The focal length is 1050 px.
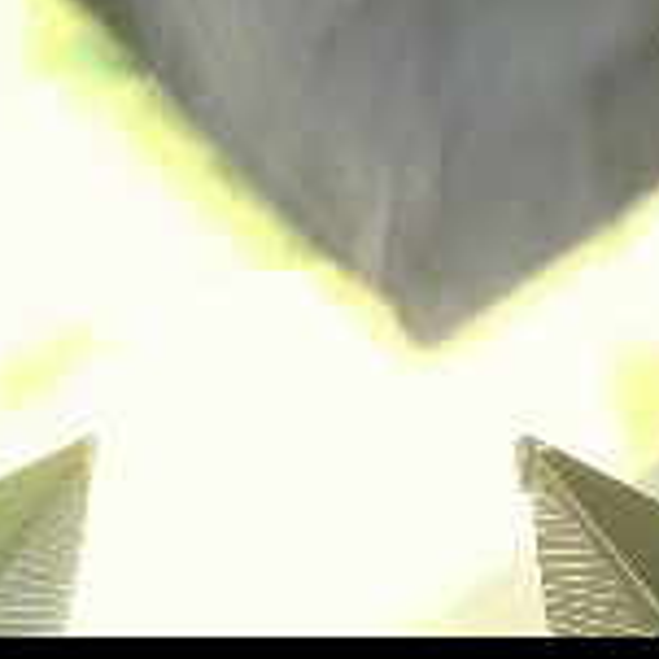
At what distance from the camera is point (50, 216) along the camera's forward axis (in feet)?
0.96

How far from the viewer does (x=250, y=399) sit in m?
0.32

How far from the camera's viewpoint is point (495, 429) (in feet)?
1.19

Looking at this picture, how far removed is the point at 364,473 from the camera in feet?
1.13

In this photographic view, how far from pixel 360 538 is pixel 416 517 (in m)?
0.02

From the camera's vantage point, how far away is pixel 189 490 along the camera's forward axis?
0.32 metres

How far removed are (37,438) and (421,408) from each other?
125 mm

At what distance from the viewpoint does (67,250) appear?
0.30m

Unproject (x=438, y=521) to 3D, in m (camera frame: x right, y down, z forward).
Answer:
(0.036, 0.064, 0.357)

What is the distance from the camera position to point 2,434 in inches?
11.58

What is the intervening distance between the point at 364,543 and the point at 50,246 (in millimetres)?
140

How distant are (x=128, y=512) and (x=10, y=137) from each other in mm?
115

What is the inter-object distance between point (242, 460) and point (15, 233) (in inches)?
3.85

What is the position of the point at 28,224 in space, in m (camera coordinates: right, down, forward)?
(-0.085, -0.030, 0.292)

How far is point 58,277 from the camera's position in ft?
0.97

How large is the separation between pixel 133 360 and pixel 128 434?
0.02 m

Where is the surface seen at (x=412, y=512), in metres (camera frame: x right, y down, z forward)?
(0.027, 0.061, 0.352)

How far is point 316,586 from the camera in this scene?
1.111 ft
